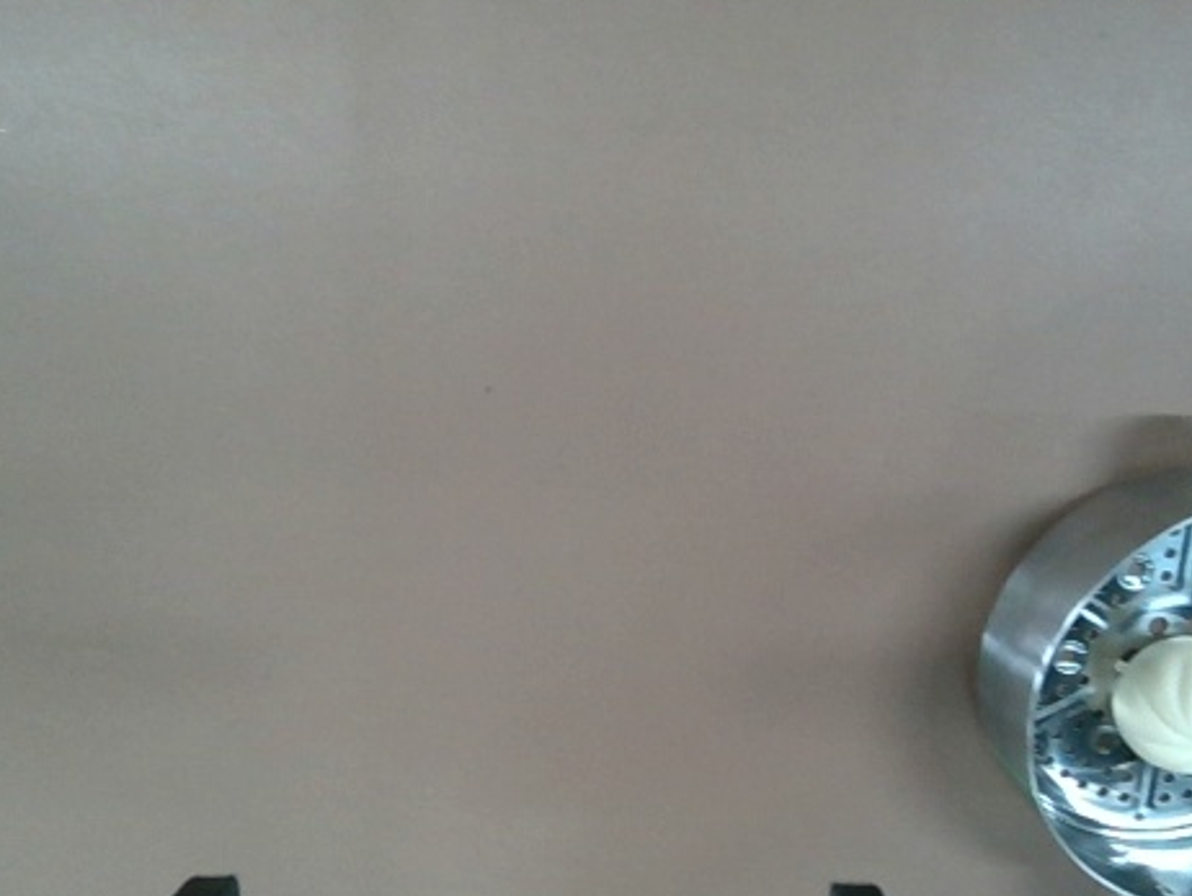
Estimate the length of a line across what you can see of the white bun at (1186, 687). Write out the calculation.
True size: about 7.9 cm
Edges: (1186, 636), (1186, 775)
Size in pixels = 775 - 636 = 139 px
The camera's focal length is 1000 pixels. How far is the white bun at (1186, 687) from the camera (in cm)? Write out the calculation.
Distance from the camera = focal length * true size / size in pixels = 1000 * 7.9 / 139 = 56.8 cm
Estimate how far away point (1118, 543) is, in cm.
50.4
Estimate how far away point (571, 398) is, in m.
0.55
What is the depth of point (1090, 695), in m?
0.60
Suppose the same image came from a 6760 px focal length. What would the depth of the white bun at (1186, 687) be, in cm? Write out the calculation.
Distance from the camera = focal length * true size / size in pixels = 6760 * 7.9 / 139 = 384.2 cm
